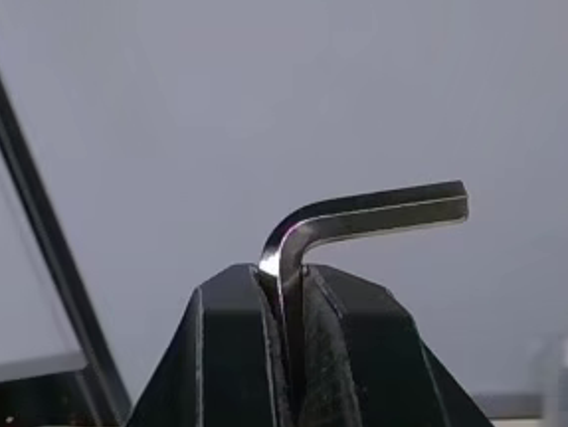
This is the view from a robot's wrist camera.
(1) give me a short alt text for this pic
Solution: hex key held upright in dark gripper jaws
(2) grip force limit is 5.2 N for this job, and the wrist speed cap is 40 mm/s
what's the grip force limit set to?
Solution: 5.2 N
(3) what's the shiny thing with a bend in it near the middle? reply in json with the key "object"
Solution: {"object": "hex key"}
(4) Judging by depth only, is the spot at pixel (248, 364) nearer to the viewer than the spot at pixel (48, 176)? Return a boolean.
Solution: true
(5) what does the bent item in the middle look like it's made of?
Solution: it looks like it's made of shiny metal.
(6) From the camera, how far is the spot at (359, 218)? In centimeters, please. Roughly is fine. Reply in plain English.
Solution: The camera is separated from the spot at (359, 218) by 10 centimeters.
